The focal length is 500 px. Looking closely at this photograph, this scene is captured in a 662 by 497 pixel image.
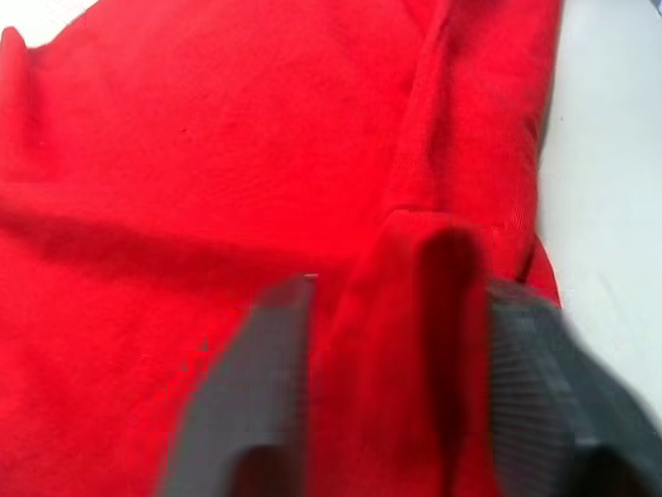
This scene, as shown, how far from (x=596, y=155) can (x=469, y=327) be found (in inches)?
4.27

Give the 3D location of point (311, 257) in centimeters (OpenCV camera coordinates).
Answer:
(-0.5, 0.2, 13.8)

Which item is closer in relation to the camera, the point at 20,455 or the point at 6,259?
the point at 20,455

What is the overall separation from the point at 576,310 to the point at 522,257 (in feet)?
0.064

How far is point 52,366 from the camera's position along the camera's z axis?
138 mm

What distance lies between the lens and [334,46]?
8.81 inches

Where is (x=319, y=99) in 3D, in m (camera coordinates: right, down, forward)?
(-0.005, -0.059, 0.201)

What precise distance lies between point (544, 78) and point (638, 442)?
0.499 ft

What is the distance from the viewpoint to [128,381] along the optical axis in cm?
13.2

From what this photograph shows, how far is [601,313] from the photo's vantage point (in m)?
0.124

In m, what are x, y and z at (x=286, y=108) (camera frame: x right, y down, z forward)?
(-0.018, -0.056, 0.200)

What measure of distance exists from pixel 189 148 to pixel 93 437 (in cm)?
11.2

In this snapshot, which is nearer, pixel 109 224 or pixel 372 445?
pixel 372 445

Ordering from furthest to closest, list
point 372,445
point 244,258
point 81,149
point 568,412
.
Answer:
point 81,149
point 244,258
point 372,445
point 568,412

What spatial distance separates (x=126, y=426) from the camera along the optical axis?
0.403 feet

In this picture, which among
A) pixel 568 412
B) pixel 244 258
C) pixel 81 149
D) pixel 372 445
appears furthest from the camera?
pixel 81 149

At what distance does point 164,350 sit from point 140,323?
13 millimetres

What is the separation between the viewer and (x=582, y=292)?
128 millimetres

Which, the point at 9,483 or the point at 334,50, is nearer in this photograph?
the point at 9,483

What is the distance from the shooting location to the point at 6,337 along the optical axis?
0.486 ft

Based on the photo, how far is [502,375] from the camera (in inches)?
3.03

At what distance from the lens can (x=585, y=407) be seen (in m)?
0.062

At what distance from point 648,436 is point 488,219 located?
0.242 ft
